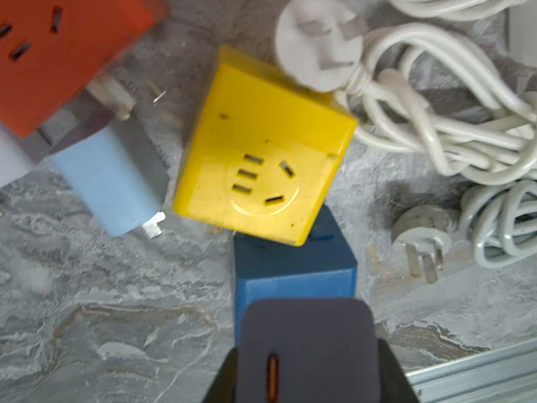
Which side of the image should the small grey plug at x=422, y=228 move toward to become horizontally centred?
left

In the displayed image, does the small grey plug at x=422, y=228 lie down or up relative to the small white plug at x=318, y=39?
down

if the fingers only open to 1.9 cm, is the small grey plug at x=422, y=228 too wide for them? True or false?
True

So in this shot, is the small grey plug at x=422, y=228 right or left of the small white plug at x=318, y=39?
right

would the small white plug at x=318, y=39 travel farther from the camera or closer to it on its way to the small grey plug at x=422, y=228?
farther

